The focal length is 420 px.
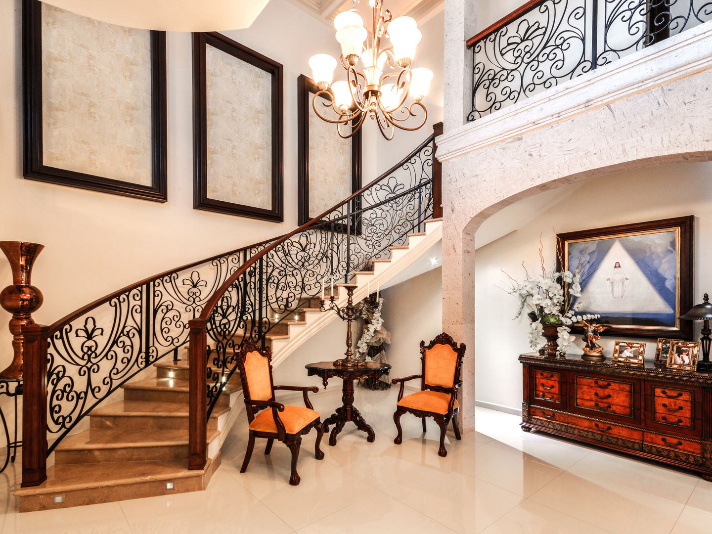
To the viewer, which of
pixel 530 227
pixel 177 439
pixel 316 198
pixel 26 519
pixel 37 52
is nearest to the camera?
pixel 26 519

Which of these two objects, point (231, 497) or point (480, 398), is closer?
point (231, 497)

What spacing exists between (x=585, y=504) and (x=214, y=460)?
298cm

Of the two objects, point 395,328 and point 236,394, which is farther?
point 395,328

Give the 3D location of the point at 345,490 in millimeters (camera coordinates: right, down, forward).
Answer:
(-81, 1772, 3297)

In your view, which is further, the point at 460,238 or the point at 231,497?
the point at 460,238

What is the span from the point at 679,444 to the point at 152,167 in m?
6.18

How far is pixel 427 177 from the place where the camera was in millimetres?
6487

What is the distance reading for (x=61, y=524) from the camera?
110 inches

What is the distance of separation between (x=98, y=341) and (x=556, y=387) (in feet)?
16.3

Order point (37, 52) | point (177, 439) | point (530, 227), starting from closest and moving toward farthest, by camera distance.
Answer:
point (177, 439)
point (37, 52)
point (530, 227)

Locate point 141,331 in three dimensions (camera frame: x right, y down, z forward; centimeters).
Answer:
(-213, 63, 411)

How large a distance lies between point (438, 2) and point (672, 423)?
6.56 m

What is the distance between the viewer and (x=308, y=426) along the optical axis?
3.67m

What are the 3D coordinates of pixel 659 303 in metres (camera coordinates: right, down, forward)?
(3.20, 0.39, 4.38)

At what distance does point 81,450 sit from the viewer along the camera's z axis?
338 centimetres

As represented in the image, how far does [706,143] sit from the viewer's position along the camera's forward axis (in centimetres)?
287

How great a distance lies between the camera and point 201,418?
3.30 metres

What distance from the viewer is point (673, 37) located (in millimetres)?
2970

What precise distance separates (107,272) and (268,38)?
423 cm

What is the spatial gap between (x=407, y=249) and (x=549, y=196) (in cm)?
191

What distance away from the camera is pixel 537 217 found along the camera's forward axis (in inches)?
213

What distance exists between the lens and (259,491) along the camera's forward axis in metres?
3.26
